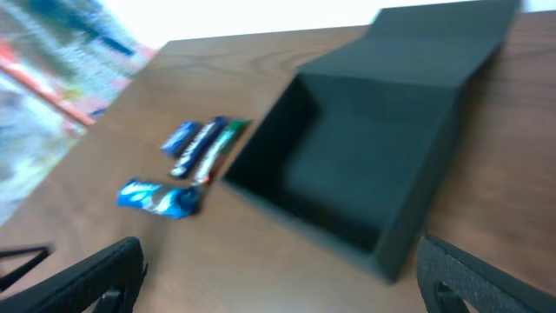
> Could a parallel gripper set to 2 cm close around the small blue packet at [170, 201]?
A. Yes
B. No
B
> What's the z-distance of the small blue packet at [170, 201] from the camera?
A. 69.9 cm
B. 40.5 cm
B
